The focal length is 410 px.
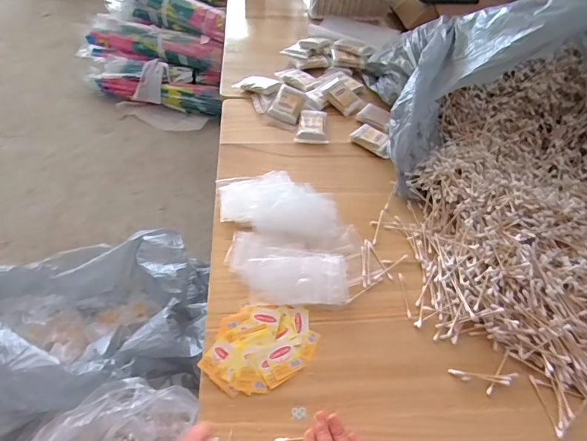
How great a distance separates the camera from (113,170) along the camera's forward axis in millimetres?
1384

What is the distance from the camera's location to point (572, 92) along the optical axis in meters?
0.707

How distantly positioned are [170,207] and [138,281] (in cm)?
33.2

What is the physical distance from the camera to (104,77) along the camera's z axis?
1535mm

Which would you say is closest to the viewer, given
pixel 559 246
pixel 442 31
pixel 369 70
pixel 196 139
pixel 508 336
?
pixel 508 336

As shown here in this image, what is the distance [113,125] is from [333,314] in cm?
126.1

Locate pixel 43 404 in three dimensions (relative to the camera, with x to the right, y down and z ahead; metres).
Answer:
(-0.453, 0.333, 0.746)

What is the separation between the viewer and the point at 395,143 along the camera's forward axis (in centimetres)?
65.0

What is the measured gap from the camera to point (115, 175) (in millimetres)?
1370

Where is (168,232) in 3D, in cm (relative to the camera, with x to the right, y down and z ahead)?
(-29.5, 2.7, 97.4)

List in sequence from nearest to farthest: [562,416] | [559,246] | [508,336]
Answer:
1. [562,416]
2. [508,336]
3. [559,246]

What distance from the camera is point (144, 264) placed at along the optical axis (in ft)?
3.019

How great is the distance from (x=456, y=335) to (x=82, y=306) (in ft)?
2.875

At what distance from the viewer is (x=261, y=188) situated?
617 mm

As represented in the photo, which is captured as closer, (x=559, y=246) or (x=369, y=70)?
(x=559, y=246)

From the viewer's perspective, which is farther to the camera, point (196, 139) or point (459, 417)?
point (196, 139)

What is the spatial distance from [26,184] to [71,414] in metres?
0.911

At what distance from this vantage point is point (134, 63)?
60.93 inches

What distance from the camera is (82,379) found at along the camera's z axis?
733mm

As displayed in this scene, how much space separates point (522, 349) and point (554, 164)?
0.339 meters

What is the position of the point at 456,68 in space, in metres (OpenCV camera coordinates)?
(0.283, -0.264, 0.718)

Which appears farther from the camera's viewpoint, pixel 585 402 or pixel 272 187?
pixel 272 187

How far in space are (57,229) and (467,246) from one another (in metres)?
1.157
